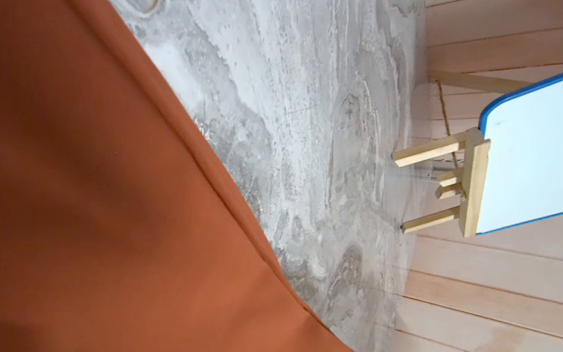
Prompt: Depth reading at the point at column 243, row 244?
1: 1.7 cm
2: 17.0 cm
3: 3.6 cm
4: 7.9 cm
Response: 2

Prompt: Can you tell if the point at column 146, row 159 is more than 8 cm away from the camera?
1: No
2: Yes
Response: 2

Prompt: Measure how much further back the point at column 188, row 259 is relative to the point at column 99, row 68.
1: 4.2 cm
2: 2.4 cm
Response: 1

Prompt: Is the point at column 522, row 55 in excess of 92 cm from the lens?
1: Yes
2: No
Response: 2

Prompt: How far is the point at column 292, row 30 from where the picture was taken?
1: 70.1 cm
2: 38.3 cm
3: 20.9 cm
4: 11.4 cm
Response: 3

